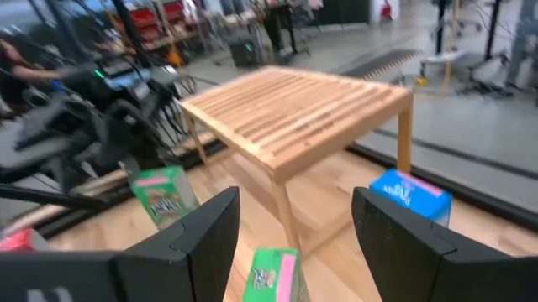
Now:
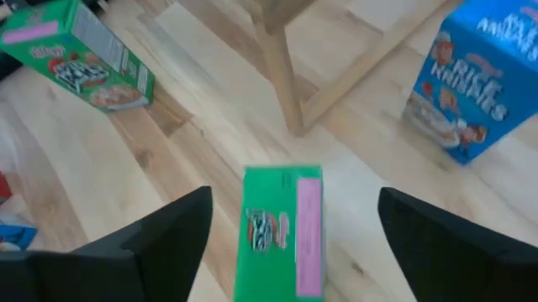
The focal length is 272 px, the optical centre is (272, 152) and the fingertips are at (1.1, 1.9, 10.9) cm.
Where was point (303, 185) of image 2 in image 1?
[285, 257]
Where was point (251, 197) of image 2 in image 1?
[256, 262]
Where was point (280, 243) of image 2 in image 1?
[269, 285]
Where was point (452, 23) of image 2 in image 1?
[372, 186]
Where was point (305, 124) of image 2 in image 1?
[303, 253]
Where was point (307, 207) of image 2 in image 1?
[286, 268]
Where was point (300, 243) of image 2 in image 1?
[280, 285]
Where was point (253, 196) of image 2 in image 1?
[257, 261]
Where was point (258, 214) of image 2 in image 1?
[259, 270]
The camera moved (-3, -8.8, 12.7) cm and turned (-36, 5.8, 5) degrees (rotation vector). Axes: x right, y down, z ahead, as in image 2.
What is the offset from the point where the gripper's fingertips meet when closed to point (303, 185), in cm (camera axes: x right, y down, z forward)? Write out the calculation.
Match in image 1: (285, 257)
Lens distortion: small
Without the rotation = (285, 257) rotated by (36, -5.8, -5) degrees = (258, 79)
Parallax in y = 79 - 185 = -106 px
Pixels from centre = 79 - 152 = -73 px
Depth = (focal length * move down - pixels from centre * move ahead) / parallax = (272 * (-8.8) - (-73) * 12.7) / (-106) = (-2393.6 - (-927.1)) / (-106) = -1466.5 / (-106) = 13.8 cm
Right of the camera = (x - centre x) * depth / focal length = (303 - 272) * 13.8 / 272 = 1.6 cm
Down from the camera = (y - centre y) * depth / focal length = (185 - 152) * 13.8 / 272 = 1.7 cm
From the fingertips = (right, down, depth) - fingertips = (1.6, 1.7, 13.8) - (1.1, 1.9, 10.9) = (0.5, -0.2, 2.9) cm
Between the fingers? no
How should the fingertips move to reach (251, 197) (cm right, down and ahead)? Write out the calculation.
Match in image 1: (256, 262)
Lens distortion: small
Without the rotation = (256, 262) rotated by (36, -5.8, -5) degrees = (230, 87)
Parallax in y = 87 - 197 = -110 px
Pixels from centre = 87 - 152 = -65 px
Depth = (focal length * move down - pixels from centre * move ahead) / parallax = (272 * (-8.8) - (-65) * 12.7) / (-110) = (-2393.6 - (-825.5)) / (-110) = -1568.1 / (-110) = 14.3 cm
Right of the camera = (x - centre x) * depth / focal length = (251 - 272) * 14.3 / 272 = -1.1 cm
Down from the camera = (y - centre y) * depth / focal length = (197 - 152) * 14.3 / 272 = 2.4 cm
From the fingertips = (right, down, depth) - fingertips = (-1.1, 2.4, 14.3) - (1.1, 1.9, 10.9) = (-2.2, 0.5, 3.4) cm
Between the fingers? no
